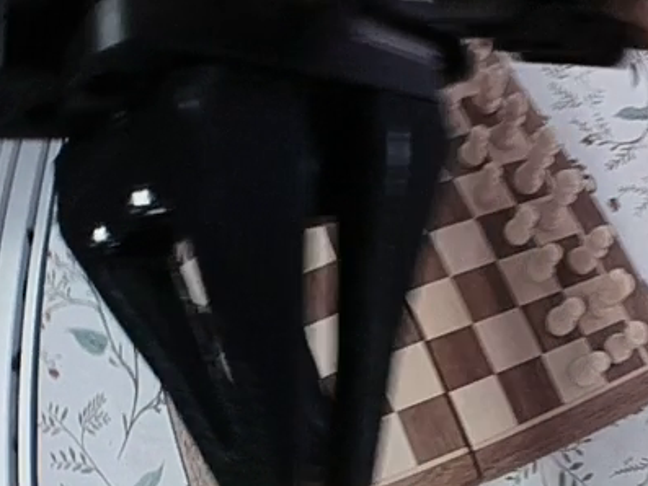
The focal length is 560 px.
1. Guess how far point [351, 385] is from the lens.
0.096 metres
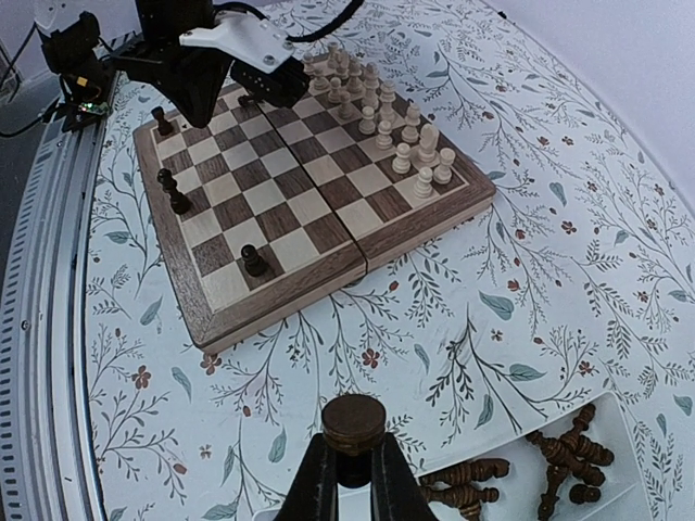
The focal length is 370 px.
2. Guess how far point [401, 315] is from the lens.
0.285 metres
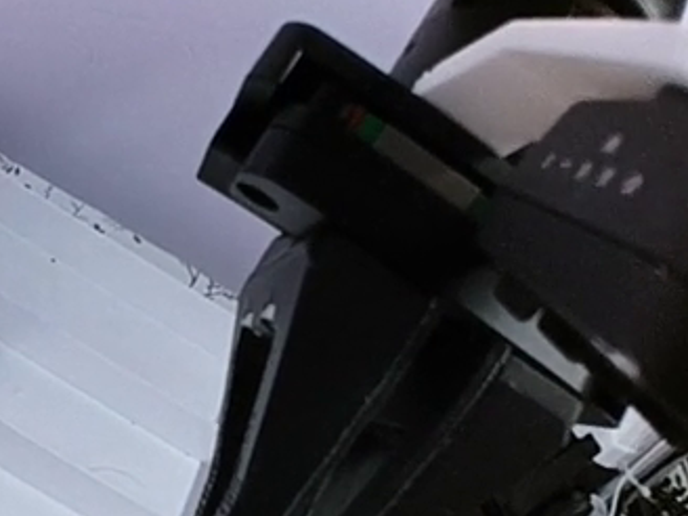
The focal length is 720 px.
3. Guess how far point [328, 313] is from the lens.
0.112 metres
